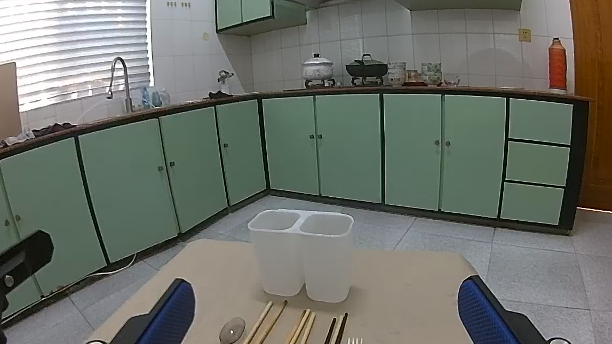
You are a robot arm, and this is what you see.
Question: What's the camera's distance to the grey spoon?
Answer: 420 millimeters

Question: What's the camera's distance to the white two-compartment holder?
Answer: 453 millimeters

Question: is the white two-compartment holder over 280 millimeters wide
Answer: Nope

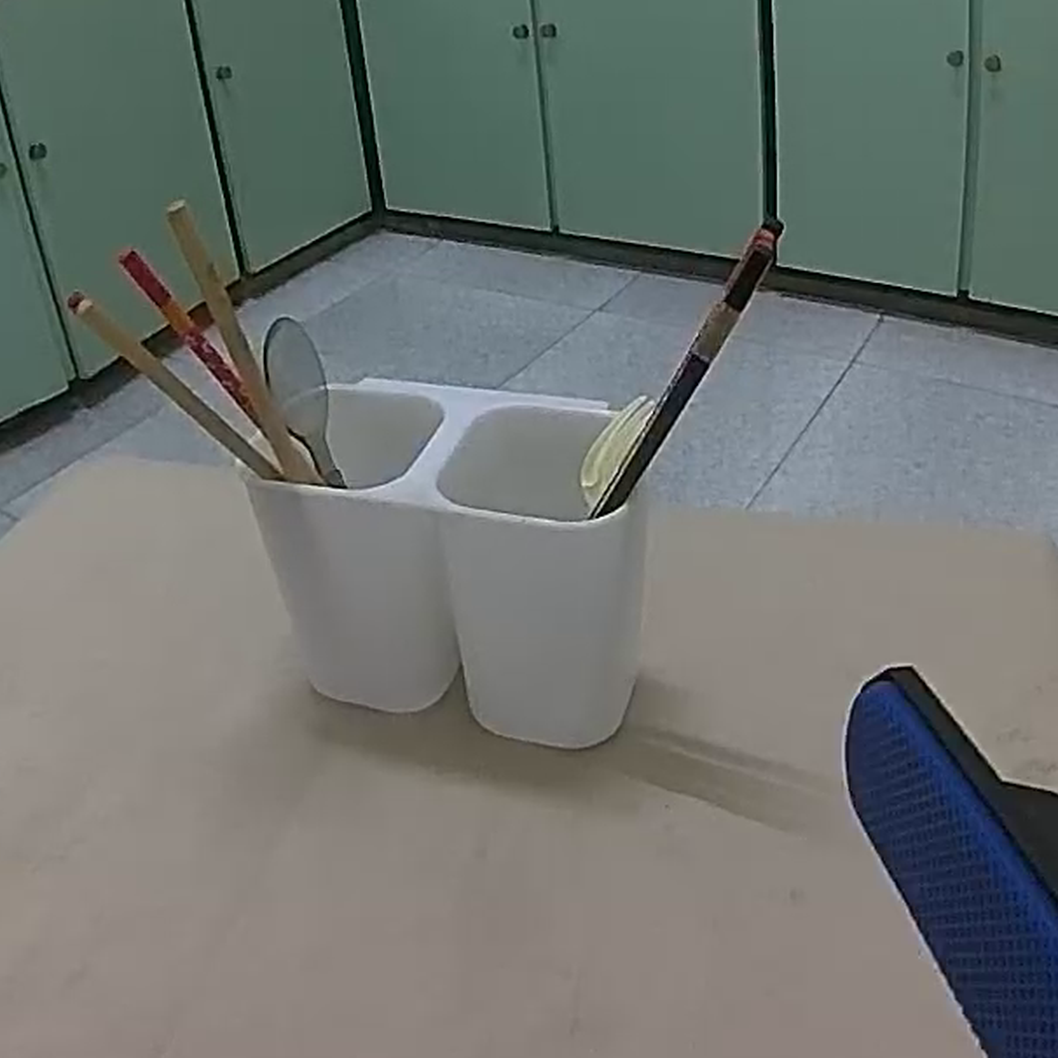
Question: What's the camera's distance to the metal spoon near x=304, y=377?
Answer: 435 millimeters

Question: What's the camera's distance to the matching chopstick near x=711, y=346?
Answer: 313 millimeters

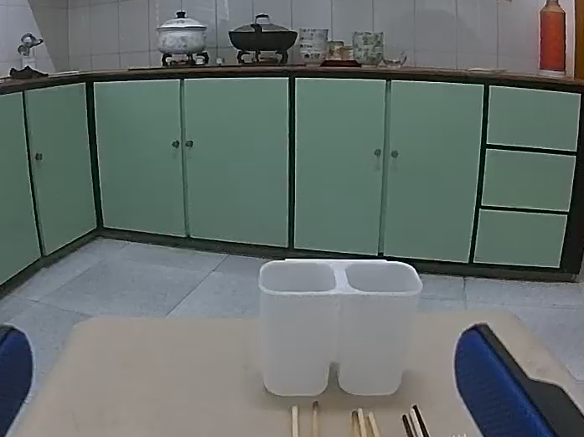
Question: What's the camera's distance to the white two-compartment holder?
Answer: 451 millimeters

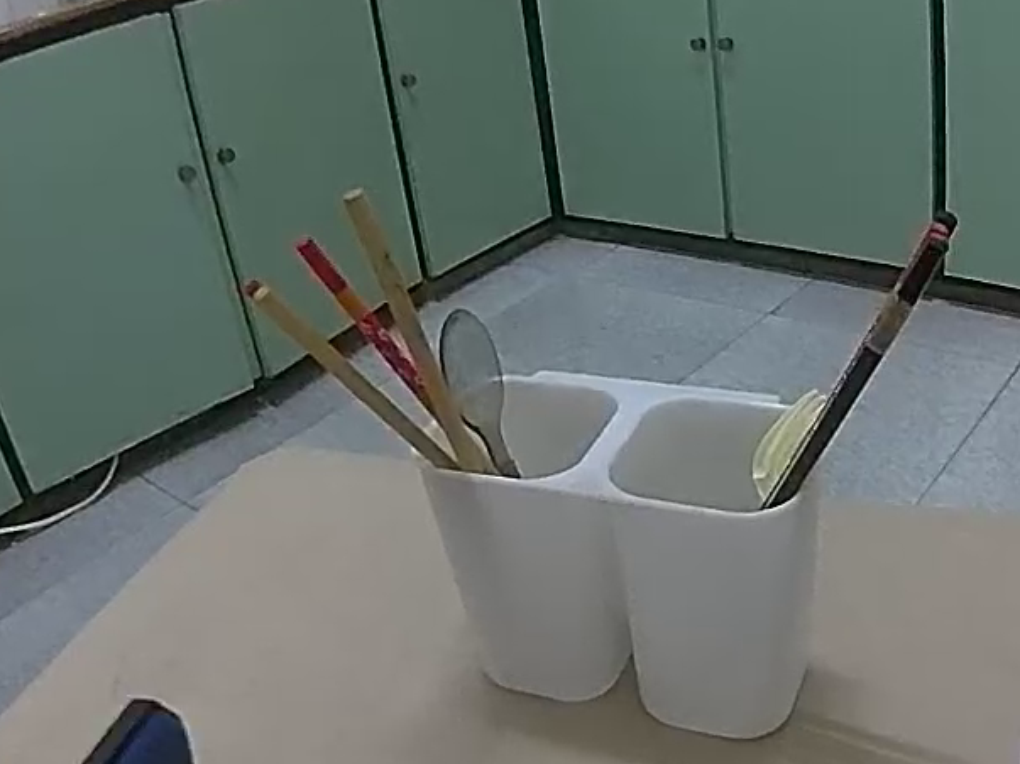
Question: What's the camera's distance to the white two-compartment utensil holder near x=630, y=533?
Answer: 360 millimeters

